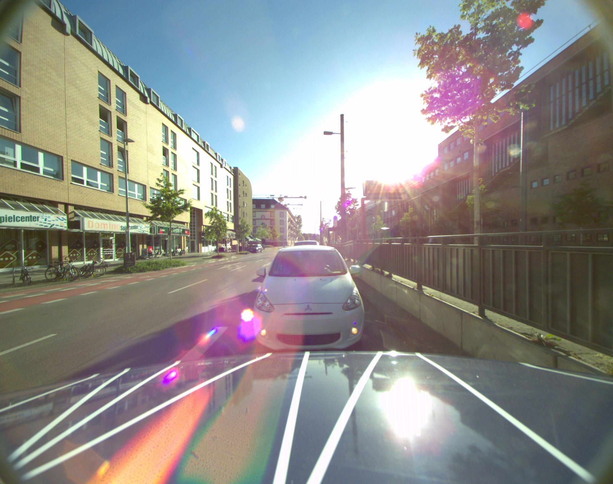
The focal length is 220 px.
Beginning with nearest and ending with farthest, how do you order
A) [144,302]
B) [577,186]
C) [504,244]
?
[144,302], [577,186], [504,244]

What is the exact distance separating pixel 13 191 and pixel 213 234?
606 inches

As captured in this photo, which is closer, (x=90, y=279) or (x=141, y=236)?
(x=90, y=279)

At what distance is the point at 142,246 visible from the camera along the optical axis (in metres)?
23.3

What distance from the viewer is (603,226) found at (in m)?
19.7

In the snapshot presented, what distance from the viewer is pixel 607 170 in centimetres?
1929

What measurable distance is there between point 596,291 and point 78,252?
25.5m

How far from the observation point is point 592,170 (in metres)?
20.4

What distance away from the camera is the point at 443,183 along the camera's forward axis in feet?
141

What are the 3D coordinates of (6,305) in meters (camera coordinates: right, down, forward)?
(-9.52, 1.94, 6.80)

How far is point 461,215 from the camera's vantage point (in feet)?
141

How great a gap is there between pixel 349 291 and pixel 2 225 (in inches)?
771

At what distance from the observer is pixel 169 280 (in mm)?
10894

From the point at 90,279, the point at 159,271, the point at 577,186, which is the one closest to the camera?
the point at 90,279

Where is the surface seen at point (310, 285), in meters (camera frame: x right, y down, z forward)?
(0.05, 0.67, 3.49)

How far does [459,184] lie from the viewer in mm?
40257

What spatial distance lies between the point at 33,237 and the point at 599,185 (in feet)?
155

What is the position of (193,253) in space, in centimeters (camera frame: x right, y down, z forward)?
(-1786, 140, 3374)

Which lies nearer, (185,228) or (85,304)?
(85,304)

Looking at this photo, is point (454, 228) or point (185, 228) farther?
point (454, 228)

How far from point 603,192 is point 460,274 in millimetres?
30568

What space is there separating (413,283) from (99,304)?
8867 mm

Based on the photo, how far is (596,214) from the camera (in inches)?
794
